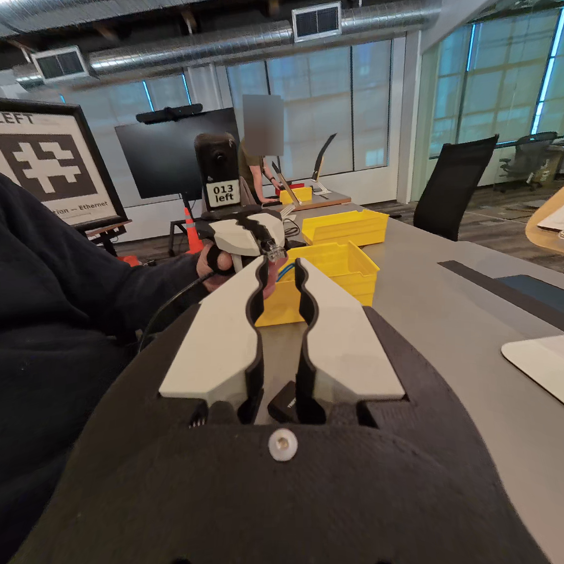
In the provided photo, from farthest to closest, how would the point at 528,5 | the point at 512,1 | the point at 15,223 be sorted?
the point at 528,5
the point at 512,1
the point at 15,223

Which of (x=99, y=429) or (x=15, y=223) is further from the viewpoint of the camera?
(x=15, y=223)

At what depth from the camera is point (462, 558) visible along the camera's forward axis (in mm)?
37

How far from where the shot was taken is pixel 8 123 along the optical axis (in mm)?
544

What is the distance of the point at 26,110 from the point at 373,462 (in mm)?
921

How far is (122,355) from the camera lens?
37.9 centimetres

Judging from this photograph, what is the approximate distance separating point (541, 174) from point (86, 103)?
818.8cm

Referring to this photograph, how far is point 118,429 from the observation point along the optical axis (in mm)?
56

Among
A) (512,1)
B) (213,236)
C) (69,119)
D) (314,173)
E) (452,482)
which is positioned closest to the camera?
(452,482)

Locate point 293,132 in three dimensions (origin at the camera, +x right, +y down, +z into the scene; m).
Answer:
(0.224, -2.920, 4.631)

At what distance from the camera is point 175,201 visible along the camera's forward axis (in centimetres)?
469.2

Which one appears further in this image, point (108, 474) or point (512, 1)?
point (512, 1)

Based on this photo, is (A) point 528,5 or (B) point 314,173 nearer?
(B) point 314,173

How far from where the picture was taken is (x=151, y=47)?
11.292ft

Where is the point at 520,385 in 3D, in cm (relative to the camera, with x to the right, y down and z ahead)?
(30.6, 13.2, 30.3)

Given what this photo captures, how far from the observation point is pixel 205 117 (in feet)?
10.663

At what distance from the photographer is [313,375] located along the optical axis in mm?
70

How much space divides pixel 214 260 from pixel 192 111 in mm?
3800

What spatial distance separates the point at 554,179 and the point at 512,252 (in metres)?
3.992

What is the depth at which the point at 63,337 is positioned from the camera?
0.306 meters

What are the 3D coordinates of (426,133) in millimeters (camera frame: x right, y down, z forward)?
(2688, -2773, 4405)

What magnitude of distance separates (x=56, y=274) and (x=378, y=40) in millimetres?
5968

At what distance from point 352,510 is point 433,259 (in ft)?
2.581
